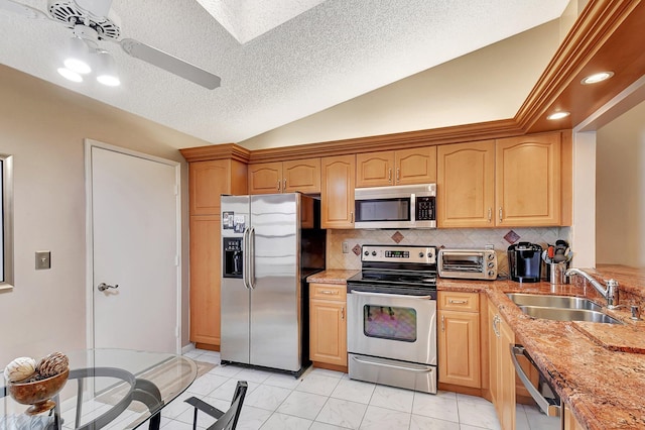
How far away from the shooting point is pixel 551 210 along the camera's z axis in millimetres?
2479

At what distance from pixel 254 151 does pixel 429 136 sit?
6.10ft

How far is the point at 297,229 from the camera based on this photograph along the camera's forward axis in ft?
9.18

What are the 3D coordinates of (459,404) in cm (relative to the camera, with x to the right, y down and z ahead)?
(106, 146, 234)

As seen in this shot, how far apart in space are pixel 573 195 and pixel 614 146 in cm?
69

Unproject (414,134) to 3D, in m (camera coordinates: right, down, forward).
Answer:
(0.85, -0.74, 2.79)

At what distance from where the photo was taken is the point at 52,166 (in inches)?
85.7

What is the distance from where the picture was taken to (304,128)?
3646 mm

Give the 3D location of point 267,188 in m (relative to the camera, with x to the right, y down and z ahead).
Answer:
(-0.62, -0.30, 3.42)

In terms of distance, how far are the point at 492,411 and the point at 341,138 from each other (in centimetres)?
284

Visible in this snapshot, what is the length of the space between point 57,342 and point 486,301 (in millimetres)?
3202

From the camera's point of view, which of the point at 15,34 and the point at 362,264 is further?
the point at 362,264

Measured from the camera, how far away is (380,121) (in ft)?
11.0

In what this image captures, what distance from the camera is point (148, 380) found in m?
1.53

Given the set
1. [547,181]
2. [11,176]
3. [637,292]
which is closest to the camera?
[637,292]

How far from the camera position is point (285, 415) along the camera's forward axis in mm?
2229

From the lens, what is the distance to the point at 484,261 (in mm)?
2641

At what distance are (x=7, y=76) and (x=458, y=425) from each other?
3.78 metres

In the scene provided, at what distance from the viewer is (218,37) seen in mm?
2066

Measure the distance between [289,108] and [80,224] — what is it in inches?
86.6

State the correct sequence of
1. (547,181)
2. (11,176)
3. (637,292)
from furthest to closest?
(547,181) → (11,176) → (637,292)

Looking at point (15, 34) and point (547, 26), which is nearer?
point (15, 34)

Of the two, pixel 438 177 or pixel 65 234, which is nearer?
pixel 65 234
